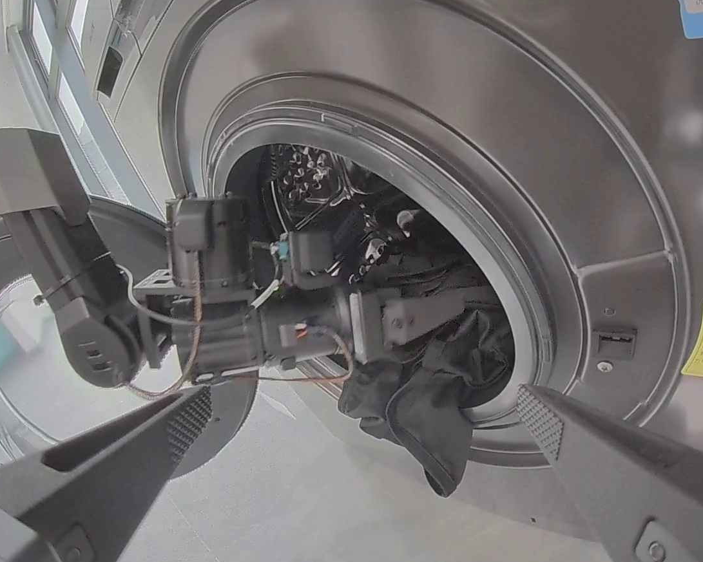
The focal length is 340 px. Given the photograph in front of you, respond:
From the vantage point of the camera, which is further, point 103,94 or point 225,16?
point 103,94

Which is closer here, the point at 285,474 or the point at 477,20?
the point at 477,20

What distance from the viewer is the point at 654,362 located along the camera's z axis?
12.9 centimetres

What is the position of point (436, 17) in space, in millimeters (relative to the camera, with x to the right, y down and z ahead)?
(29, -89, 90)

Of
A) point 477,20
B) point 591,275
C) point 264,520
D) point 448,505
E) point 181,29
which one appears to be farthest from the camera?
point 264,520

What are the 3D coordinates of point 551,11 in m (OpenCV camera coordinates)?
(0.059, -0.076, 0.067)

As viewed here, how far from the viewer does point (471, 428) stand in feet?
0.92

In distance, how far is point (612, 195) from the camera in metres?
0.10

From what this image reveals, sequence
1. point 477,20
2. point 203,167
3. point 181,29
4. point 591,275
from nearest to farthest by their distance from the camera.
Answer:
point 477,20
point 591,275
point 181,29
point 203,167

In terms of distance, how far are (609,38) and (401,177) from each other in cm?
10.1

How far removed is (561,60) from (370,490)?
27.01 inches

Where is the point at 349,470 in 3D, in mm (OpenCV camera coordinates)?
(-6, 380, 635)

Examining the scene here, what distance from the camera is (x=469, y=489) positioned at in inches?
16.75

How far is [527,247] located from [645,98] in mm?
82

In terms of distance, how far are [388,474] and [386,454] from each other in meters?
0.08

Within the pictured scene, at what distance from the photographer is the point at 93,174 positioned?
262.2 centimetres

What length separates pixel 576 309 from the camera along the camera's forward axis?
0.476 feet

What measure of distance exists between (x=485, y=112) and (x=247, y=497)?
820 millimetres

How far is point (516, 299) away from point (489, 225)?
0.04m

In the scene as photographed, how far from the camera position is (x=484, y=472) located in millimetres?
349

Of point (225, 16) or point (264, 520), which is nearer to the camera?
point (225, 16)

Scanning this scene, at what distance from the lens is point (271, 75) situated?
0.524 feet

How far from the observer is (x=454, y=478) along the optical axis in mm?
275
